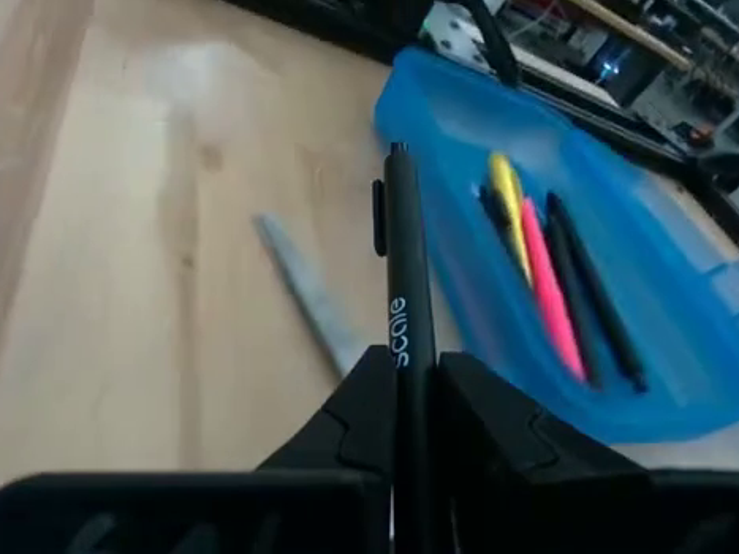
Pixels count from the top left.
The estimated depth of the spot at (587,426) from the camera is 17.0 cm.
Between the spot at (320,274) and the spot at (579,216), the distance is 19.4 cm.
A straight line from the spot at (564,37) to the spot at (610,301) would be 454.5 cm long.
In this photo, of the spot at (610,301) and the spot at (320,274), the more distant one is the spot at (610,301).
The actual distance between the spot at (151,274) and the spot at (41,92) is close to 8.5 cm.
